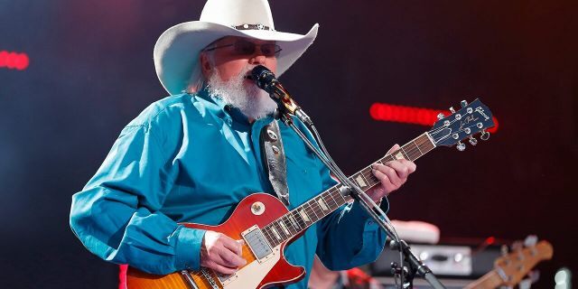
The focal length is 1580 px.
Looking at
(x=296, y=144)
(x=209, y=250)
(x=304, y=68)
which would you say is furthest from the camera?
(x=304, y=68)

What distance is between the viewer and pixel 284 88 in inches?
214

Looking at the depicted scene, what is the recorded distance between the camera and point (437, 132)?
6414 millimetres

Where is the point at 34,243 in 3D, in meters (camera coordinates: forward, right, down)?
(8.58, -1.38, 0.54)

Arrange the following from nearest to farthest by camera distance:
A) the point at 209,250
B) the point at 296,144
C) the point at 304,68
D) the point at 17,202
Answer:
the point at 209,250, the point at 296,144, the point at 17,202, the point at 304,68

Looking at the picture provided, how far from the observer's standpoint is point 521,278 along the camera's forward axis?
10727 millimetres

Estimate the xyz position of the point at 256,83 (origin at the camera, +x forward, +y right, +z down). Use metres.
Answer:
(5.85, -0.12, -0.23)

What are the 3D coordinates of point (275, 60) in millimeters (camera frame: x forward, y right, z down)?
(6441, -57, -341)

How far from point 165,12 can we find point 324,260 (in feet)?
11.0

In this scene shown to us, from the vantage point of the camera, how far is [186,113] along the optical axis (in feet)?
19.6

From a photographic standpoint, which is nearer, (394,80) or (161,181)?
(161,181)

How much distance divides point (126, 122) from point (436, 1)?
348cm

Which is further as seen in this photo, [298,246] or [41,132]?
[41,132]

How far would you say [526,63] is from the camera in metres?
12.5

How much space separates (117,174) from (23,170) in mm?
3240

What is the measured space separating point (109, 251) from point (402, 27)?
6539 millimetres

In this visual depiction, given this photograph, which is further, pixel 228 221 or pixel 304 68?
pixel 304 68

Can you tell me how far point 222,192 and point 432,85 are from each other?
630cm

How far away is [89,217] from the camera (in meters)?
5.32

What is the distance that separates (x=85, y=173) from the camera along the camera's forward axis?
8898 mm

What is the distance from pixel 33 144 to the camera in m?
8.69

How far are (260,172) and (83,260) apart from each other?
304 cm

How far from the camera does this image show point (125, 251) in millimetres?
5277
